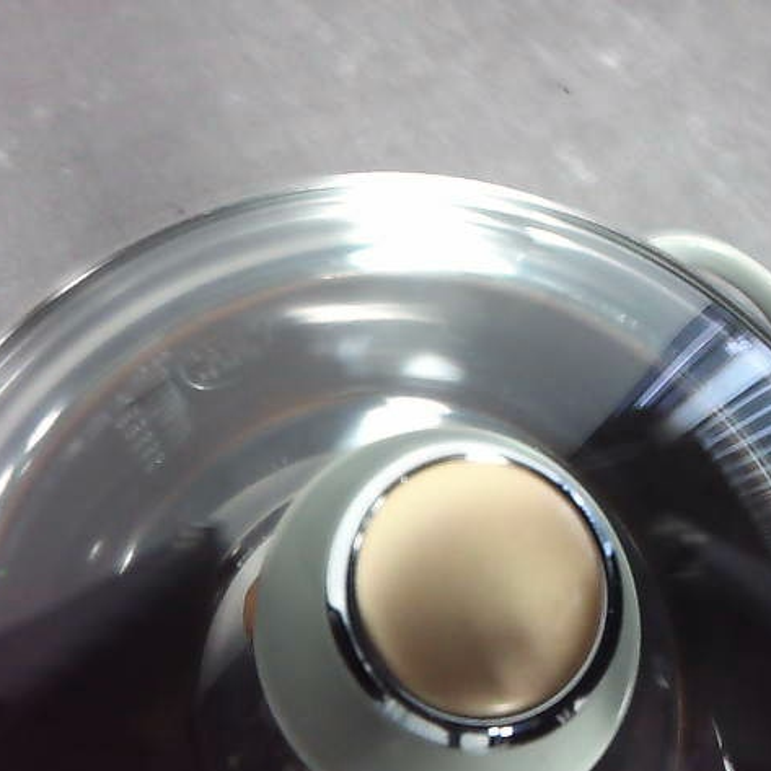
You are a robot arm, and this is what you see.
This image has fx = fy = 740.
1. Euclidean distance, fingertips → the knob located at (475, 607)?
approx. 2.2 cm
